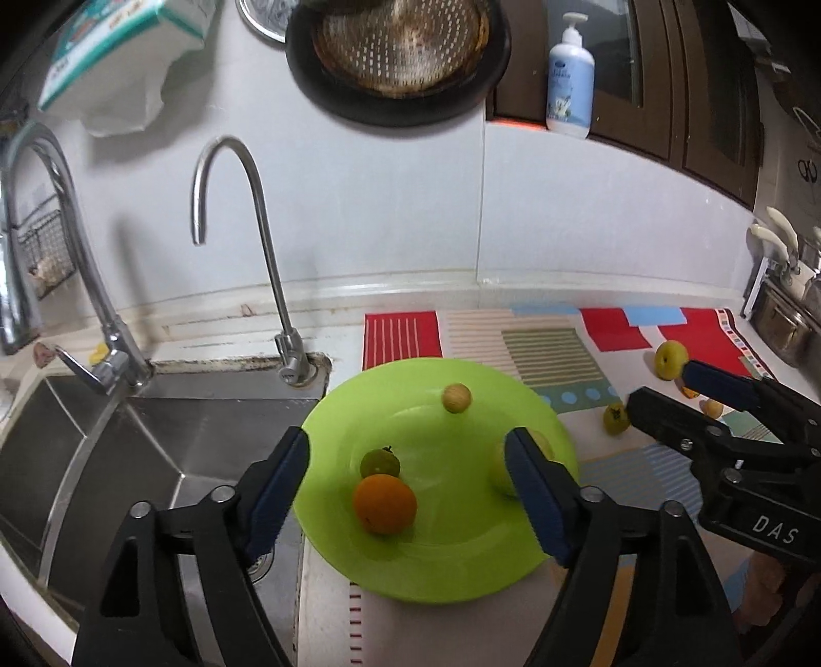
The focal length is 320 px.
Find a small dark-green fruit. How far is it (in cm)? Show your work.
Pixel: (380, 463)
Opposite edges: (360, 463), (399, 462)
Span in the image = sqrt((399 - 360)**2 + (463 - 462)**2) = 39 px
Real span ~ 2.8 cm
Depth = focal length * real span / span in the image = 320 * 2.8 / 39 = 23.0 cm
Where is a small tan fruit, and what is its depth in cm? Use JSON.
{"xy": [457, 398], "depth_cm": 26.6}
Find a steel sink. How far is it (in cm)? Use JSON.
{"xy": [154, 452], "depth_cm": 26.2}
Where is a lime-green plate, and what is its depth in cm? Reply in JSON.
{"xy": [452, 580], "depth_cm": 15.4}
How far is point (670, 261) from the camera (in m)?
0.381
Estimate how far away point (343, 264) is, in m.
0.377
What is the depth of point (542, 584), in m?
0.154
